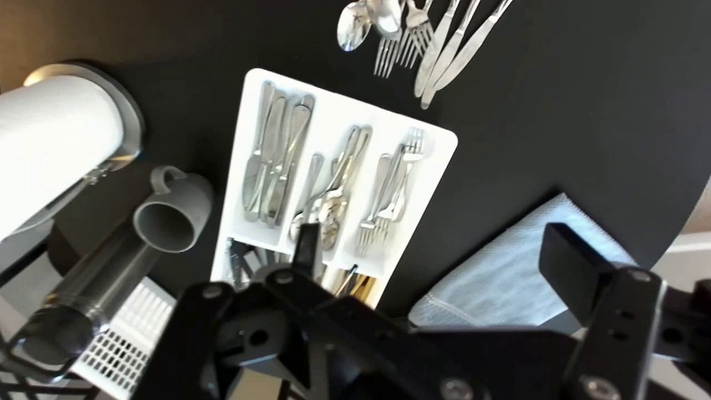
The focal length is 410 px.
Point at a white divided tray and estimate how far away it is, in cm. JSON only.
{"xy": [414, 219], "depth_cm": 62.5}
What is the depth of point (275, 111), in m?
0.569
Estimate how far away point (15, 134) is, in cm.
43.0
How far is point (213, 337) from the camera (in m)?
0.091
